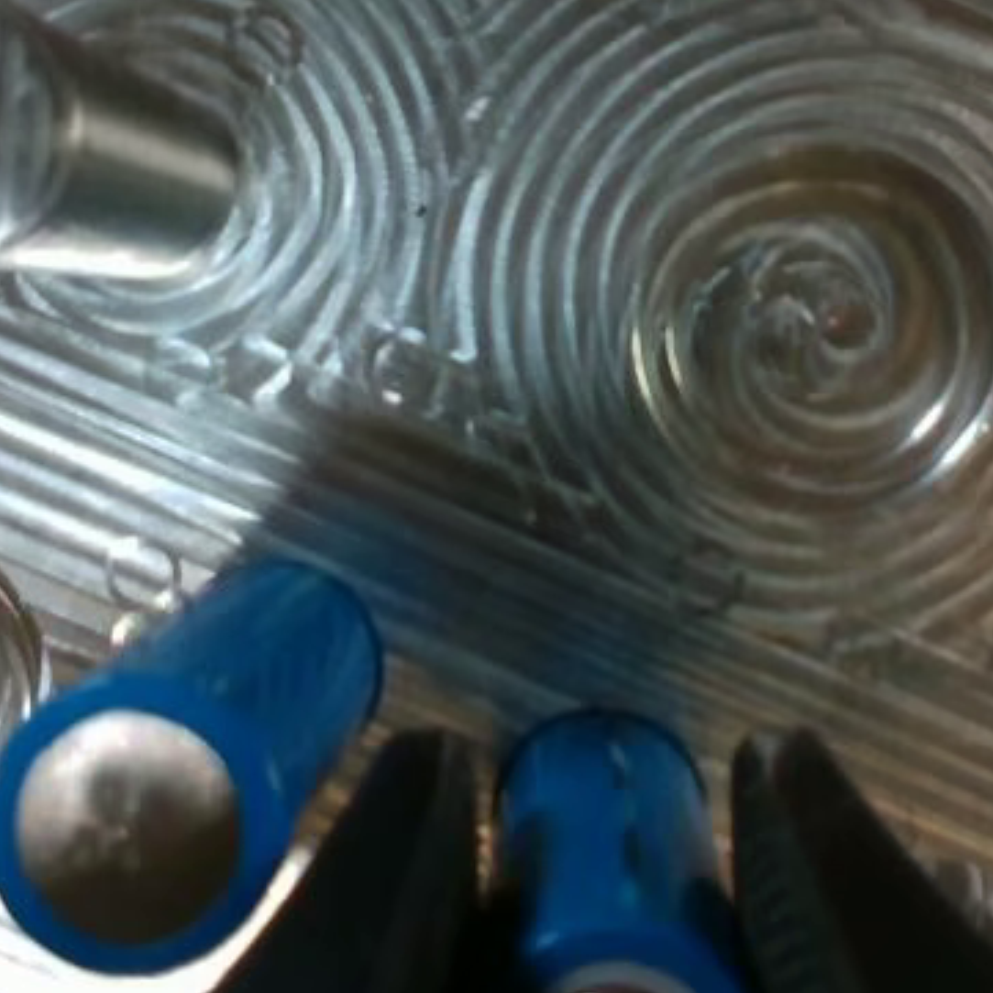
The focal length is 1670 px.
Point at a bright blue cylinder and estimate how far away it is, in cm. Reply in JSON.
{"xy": [268, 667], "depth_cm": 11.5}
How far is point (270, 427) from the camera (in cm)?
14.7
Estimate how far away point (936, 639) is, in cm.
14.4
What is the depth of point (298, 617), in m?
0.131
